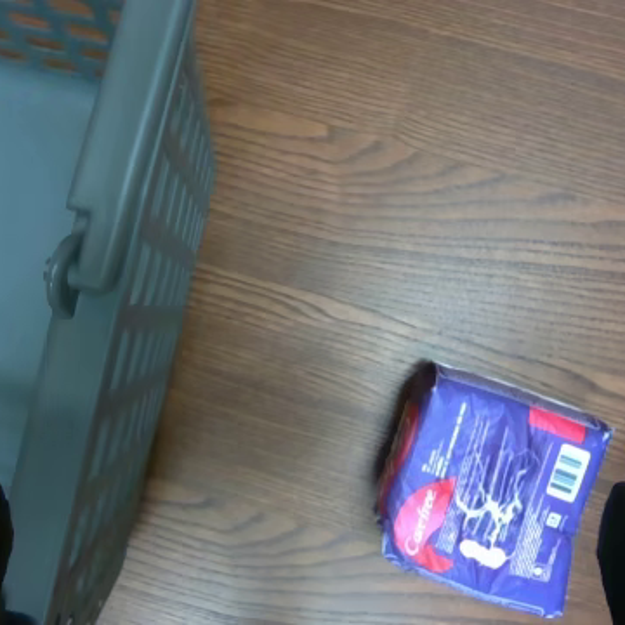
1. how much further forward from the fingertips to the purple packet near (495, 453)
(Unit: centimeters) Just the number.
20.3
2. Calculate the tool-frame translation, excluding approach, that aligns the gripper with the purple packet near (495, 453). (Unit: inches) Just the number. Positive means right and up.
[+4.9, -6.2]
